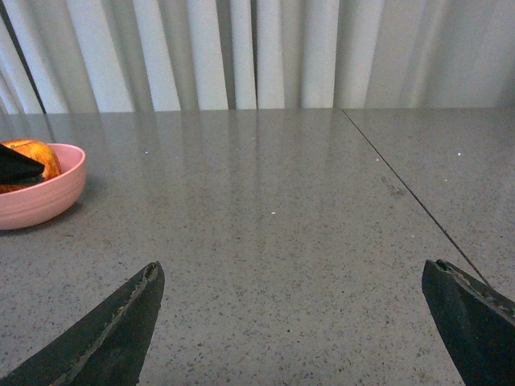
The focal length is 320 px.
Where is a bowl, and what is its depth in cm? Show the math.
Pixel: (27, 207)
Edges: (7, 229), (83, 150)
Size in pixels = sqrt((83 - 7)^2 + (229 - 150)^2) = 110 px
Real size ≈ 10.8 cm
Depth = focal length * real size / size in pixels = 320 * 10.8 / 110 = 31.4 cm
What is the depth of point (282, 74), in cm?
68.0
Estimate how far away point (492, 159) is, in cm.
46.6
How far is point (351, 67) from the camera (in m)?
0.683
